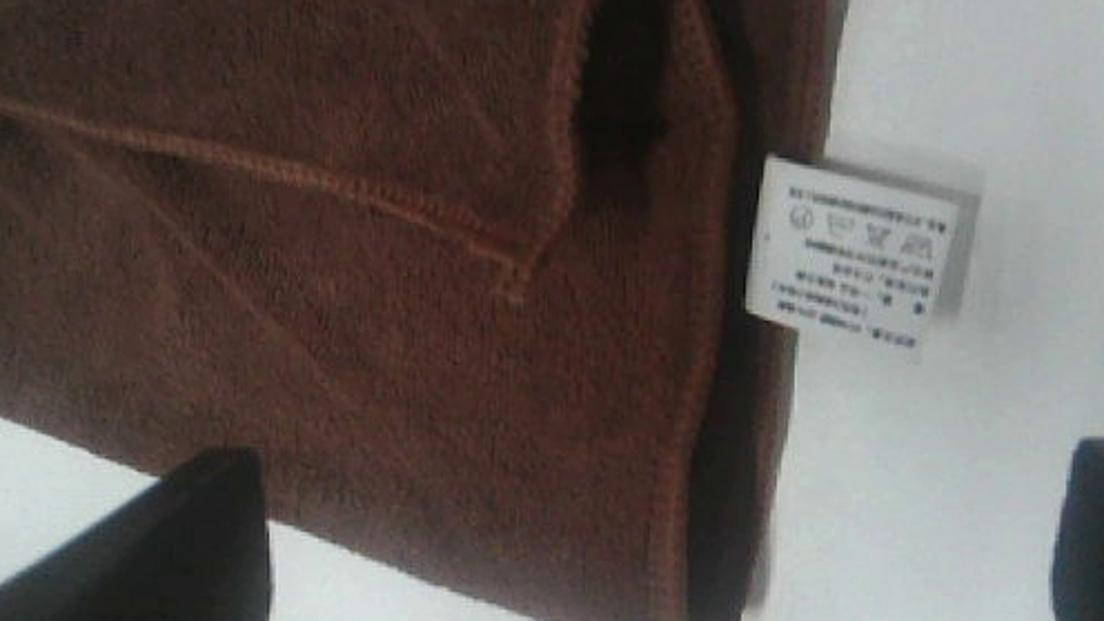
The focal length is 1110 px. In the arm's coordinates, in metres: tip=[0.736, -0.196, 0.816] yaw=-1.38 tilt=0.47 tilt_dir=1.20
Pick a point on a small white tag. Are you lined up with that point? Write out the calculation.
Small white tag: pixel (862, 261)
Spot straight below the gripper: (811, 385)
Error right in the picture ≈ 0.008 m
Error up in the picture ≈ 0.022 m
Picture right, in the arm's axes = (cos(yaw), sin(yaw)) = (cos(-1.38), sin(-1.38)) = (0.190, -0.982)
Picture up, in the arm's axes = (-sin(yaw), cos(yaw)) = (0.982, 0.190)
Move = error right × picture right + error up × picture up = 0.008 × (0.190, -0.982) + 0.022 × (0.982, 0.190) = (0.023, -0.004) m
New position = tip + move = (0.736, -0.196) + (0.023, -0.004) = (0.759, -0.200) m
Length of the move = √(0.023² + (-0.004)²) = 0.023 m
Lined up (within 0.02 m)? 0.023 ≥ 0.02, so no
